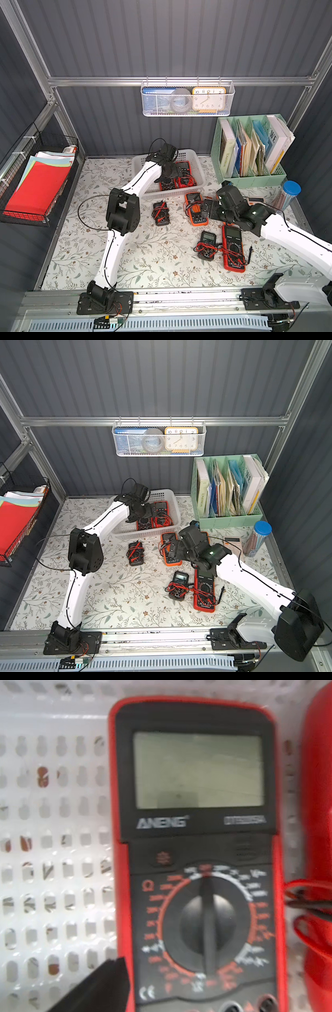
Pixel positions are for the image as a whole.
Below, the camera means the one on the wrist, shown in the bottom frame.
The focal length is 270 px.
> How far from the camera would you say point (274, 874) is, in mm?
around 131 mm
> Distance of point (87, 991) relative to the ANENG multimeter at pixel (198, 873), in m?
around 0.061 m
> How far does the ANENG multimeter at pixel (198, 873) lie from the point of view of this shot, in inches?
around 5.2 in
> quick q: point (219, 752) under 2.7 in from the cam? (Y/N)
N
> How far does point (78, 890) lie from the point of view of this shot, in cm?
around 17.2 cm
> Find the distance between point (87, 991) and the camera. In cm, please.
around 9.3 cm
